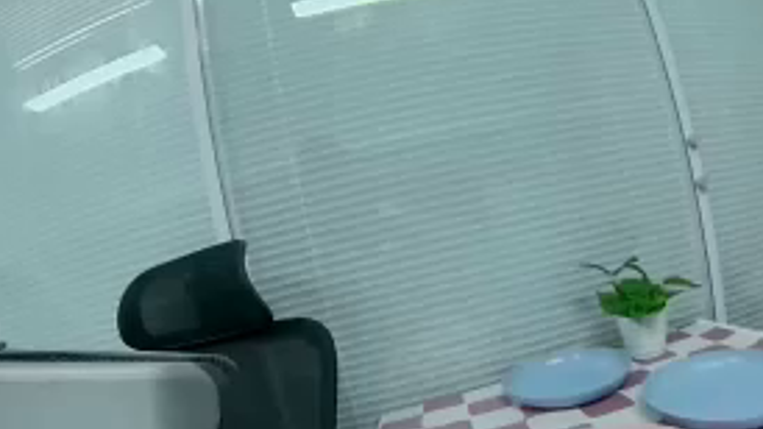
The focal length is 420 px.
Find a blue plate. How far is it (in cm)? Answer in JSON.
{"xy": [569, 380], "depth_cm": 79.1}
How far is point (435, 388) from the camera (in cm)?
92.5
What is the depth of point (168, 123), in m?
0.83
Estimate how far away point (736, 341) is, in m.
0.74
